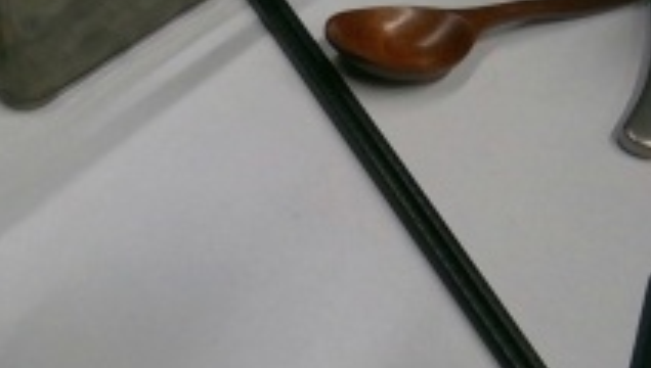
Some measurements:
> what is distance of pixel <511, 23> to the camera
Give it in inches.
approximately 11.5 inches
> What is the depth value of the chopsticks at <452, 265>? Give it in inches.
approximately 7.9 inches
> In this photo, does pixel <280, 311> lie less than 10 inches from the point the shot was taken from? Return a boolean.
true
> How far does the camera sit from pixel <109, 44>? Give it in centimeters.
approximately 23.0 centimeters
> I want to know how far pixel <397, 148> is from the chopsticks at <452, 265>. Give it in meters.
approximately 0.051 meters
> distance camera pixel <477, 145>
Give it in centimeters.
approximately 24.3 centimeters
